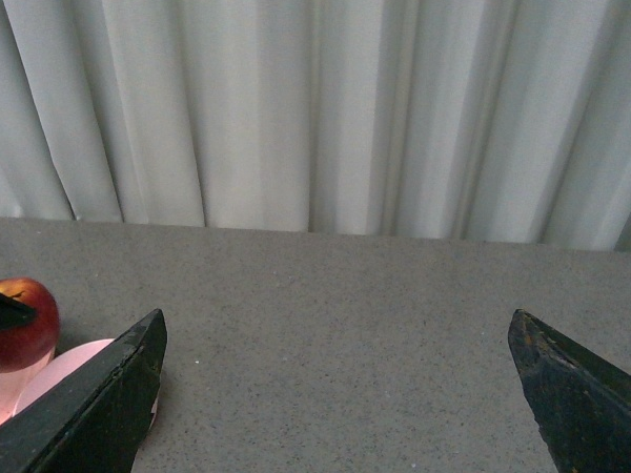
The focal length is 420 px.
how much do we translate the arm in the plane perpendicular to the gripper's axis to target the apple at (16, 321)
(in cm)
left 22.7 cm / down 15.7 cm

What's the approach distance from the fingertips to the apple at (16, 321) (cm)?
roughly 16.7 cm

